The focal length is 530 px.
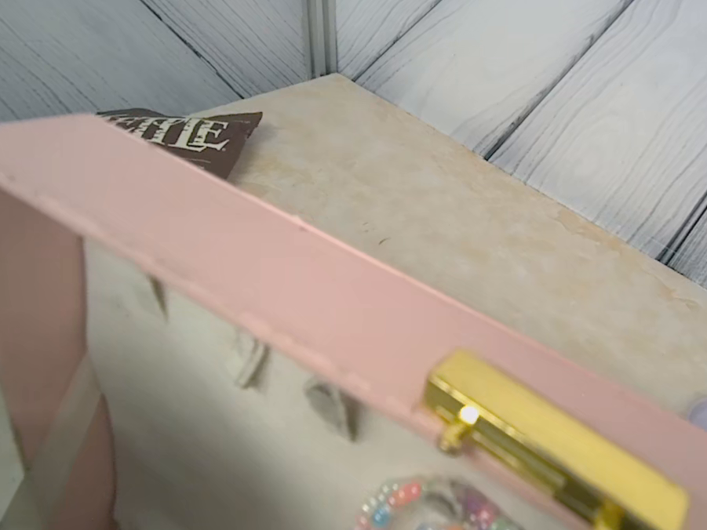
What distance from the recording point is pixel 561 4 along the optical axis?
446 millimetres

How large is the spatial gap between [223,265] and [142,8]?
1.814 feet

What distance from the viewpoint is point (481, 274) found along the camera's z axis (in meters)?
0.42

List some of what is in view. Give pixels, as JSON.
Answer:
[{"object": "gold clasp", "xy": [555, 455]}]

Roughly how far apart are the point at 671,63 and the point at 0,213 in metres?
0.45

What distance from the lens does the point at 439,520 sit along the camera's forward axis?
10.2cm

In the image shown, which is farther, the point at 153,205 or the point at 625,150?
the point at 625,150

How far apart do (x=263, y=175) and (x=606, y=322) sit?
0.33 m

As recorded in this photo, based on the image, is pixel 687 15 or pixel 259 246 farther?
pixel 687 15

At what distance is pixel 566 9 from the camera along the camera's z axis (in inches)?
17.42

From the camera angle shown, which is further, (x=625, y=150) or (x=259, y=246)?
(x=625, y=150)

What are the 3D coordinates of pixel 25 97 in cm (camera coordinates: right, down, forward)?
(-27.6, -13.6, 55.2)

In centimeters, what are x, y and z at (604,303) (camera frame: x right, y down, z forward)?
(20.4, 3.0, 39.5)

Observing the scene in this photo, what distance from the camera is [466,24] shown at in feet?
1.73

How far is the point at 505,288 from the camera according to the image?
0.41 metres

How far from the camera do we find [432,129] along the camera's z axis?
587mm

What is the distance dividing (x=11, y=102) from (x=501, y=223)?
0.44m

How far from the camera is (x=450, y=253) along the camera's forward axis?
0.44 m
